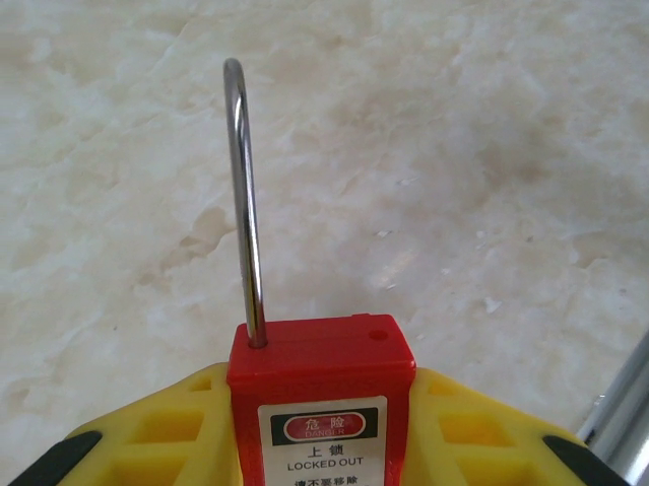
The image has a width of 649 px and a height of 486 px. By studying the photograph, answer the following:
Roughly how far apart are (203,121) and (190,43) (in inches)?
3.19

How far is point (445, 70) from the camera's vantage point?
1.245 ft

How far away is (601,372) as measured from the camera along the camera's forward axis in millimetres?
298

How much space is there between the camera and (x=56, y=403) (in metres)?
0.229

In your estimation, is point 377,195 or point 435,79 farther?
point 435,79

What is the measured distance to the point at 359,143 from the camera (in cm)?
33.2

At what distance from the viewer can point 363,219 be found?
12.11 inches

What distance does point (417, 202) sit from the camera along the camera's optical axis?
0.322 meters

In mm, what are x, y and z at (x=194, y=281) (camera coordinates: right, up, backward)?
(-88, -26, -268)

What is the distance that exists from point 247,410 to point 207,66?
1.054ft

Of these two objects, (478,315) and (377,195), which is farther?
(377,195)

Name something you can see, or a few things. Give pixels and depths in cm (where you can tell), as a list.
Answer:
- steel shackle [243,203]
- red padlock [322,401]: 8.1 cm

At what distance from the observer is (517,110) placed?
37.8 cm

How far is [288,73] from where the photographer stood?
1.132 feet

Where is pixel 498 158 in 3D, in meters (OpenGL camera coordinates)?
(0.153, 0.074, -0.353)

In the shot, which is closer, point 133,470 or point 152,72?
point 133,470

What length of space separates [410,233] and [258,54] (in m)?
0.203

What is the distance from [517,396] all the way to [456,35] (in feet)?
1.107
